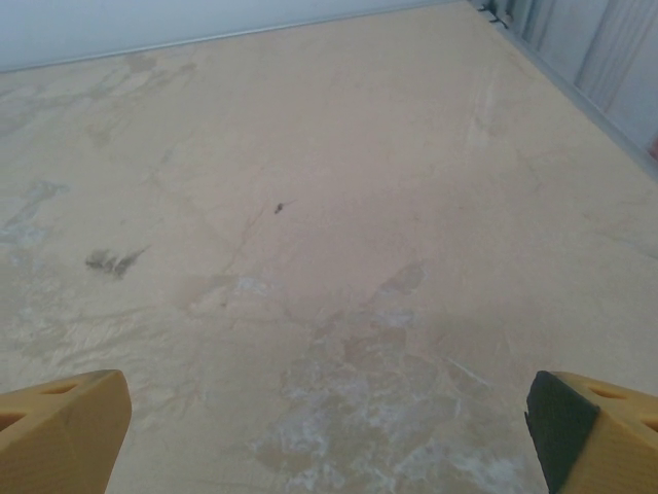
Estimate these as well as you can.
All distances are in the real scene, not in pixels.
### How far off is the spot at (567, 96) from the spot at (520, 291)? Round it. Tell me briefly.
8 in

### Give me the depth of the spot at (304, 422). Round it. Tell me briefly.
Depth: 7 in.

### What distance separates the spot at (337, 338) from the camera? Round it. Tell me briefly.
About 7 in from the camera.

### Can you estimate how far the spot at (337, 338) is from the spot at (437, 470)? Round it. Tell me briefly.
Roughly 3 in.

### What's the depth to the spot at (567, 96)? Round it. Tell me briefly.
Maybe 12 in.

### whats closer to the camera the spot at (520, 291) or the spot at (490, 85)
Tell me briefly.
The spot at (520, 291) is closer.

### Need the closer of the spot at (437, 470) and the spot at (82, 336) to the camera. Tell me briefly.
The spot at (437, 470) is in front.

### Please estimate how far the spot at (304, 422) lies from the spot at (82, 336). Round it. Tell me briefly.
approx 5 in

